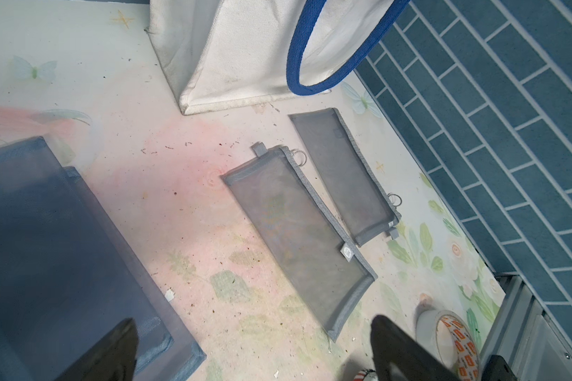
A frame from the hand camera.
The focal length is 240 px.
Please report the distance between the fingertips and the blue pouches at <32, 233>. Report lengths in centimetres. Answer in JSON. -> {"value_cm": 23.9}
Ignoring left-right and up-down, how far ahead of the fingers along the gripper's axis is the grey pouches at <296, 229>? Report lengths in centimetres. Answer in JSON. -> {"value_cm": 20.7}
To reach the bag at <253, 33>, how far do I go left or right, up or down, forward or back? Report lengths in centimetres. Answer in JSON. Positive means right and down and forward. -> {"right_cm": -0.1, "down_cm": -11.1, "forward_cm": 23.8}
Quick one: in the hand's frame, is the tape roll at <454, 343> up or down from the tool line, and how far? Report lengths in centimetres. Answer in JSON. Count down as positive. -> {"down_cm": 27.3}
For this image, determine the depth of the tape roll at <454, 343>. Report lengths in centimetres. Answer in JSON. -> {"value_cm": 35.8}
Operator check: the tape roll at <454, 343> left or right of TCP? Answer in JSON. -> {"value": "right"}
